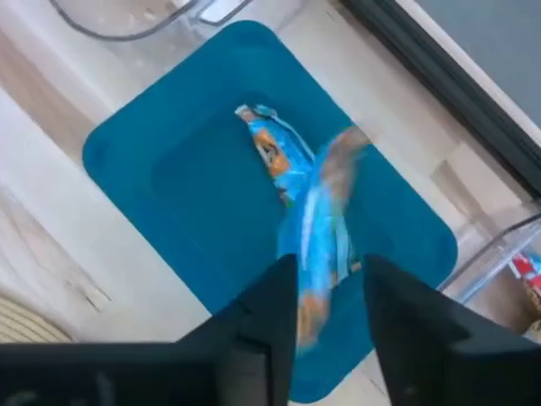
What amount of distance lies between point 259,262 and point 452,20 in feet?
0.841

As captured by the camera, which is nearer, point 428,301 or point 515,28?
point 428,301

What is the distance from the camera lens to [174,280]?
0.258 m

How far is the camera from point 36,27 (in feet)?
0.911

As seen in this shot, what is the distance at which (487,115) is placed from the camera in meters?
0.261

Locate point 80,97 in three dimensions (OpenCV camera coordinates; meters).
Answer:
(-0.135, -0.075, 0.272)

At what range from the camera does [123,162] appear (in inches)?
8.87

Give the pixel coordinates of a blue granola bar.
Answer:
[312, 241]

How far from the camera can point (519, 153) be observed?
0.849 ft

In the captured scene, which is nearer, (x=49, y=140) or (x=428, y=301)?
(x=428, y=301)

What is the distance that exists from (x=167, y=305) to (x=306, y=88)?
6.70 inches

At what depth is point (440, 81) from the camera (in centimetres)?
26.4

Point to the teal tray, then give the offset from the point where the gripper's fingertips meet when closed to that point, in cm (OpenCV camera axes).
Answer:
[150,169], offset (-10.0, -4.2, 14.8)

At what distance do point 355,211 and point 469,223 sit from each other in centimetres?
8.8

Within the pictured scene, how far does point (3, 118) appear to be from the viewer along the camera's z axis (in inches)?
10.64

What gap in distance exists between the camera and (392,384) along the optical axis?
0.081 metres

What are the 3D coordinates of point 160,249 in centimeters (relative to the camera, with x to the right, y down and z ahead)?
(-6.0, 2.6, 20.5)

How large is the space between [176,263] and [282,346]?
0.489ft

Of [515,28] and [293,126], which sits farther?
[515,28]
